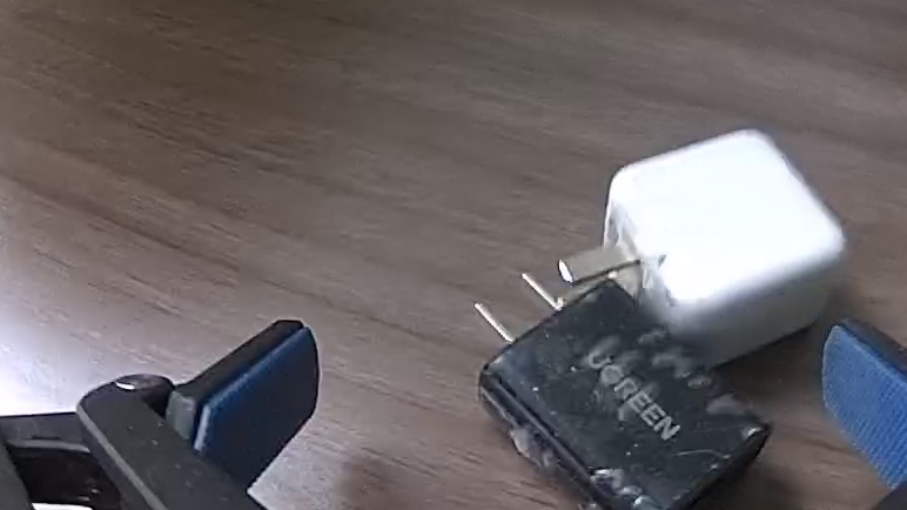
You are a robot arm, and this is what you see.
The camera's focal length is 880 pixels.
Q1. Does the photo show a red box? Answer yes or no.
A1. No.

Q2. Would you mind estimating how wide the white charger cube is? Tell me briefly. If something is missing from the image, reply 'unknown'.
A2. Edge to edge, the white charger cube spans 5.4 centimetres.

